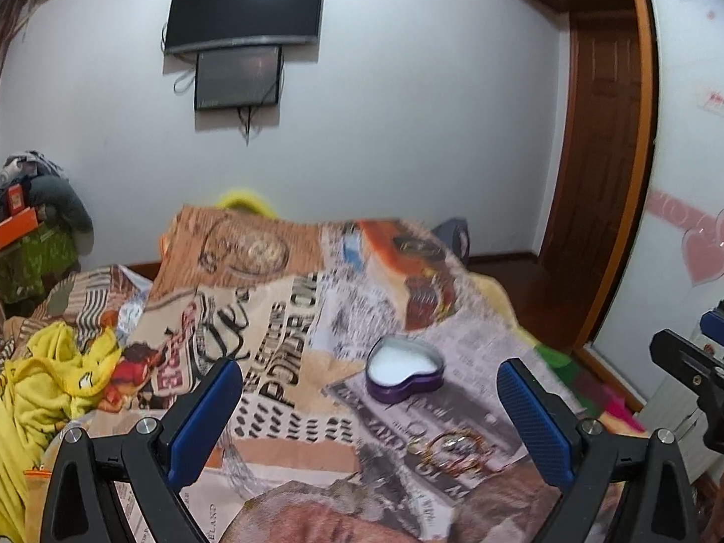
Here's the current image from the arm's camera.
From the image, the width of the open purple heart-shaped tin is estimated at 9.9 cm.
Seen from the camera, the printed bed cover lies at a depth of 42.9 cm.
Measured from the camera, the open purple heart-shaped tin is 37.1 cm away.
